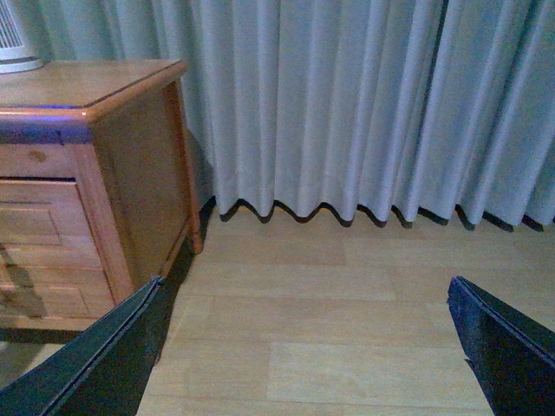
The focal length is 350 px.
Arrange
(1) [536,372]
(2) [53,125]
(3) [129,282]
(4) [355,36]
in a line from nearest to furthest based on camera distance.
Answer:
(1) [536,372] < (2) [53,125] < (3) [129,282] < (4) [355,36]

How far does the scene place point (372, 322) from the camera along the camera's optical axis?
77.0cm

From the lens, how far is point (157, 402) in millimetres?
608

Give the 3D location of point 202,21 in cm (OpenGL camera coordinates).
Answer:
(-17.5, 44.4, -79.6)

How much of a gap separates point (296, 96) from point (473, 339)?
905mm

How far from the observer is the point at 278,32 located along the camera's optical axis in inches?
32.84

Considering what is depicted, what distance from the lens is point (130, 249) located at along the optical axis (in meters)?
0.534

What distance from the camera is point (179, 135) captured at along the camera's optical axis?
765 millimetres

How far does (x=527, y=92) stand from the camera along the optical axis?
0.903 m

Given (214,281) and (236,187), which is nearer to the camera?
(214,281)

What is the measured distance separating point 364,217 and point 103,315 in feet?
2.713

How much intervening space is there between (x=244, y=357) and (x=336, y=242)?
458 mm

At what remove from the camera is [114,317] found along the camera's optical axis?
79 millimetres

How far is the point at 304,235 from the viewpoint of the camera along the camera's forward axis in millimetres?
1053

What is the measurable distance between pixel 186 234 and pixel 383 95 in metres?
0.642

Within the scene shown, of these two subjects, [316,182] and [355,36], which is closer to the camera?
[355,36]

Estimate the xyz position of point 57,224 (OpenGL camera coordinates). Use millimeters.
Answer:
(-313, -17, -487)

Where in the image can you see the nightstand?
[131, 173]
